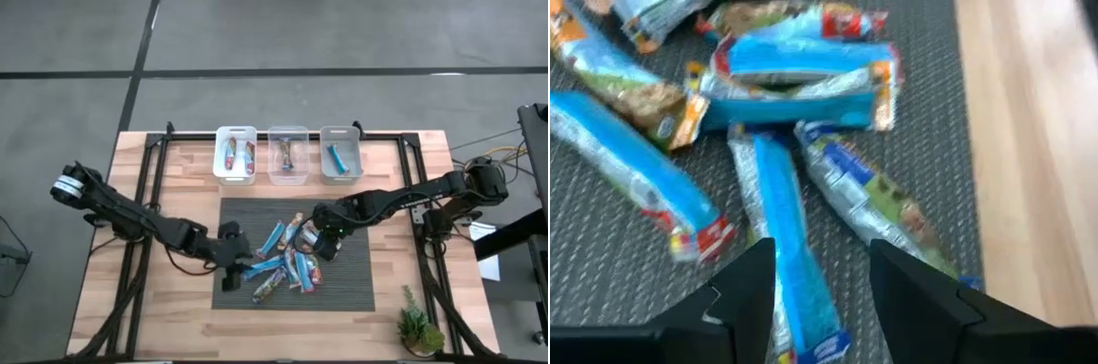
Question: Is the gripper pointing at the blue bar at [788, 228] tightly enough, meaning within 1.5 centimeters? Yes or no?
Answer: no

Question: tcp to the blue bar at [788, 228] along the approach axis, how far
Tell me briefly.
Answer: Approximately 6.4 centimeters.

